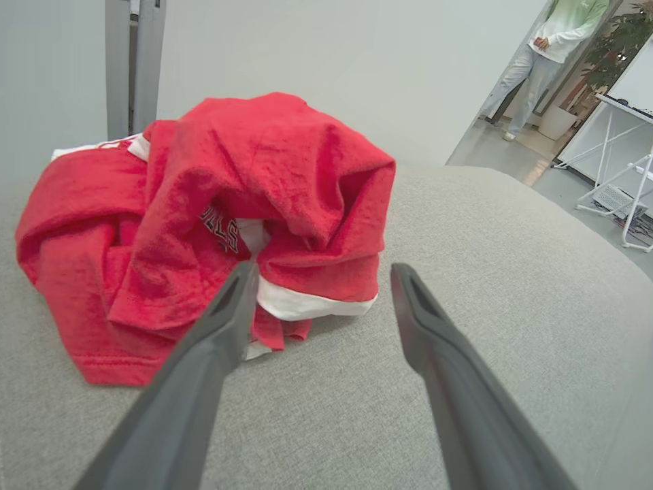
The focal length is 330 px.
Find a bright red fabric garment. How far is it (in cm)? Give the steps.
Location: (98, 199)
Edges: (45, 298), (395, 167)
Apparent span = sqrt((395 - 45)^2 + (298 - 167)^2) = 374 px
Physical span ≈ 21.3 cm
Distance = focal length * physical span / apparent span = 330 * 21.3 / 374 = 18.8 cm
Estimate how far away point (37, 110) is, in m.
0.510
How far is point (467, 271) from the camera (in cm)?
39.7
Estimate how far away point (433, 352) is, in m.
0.077
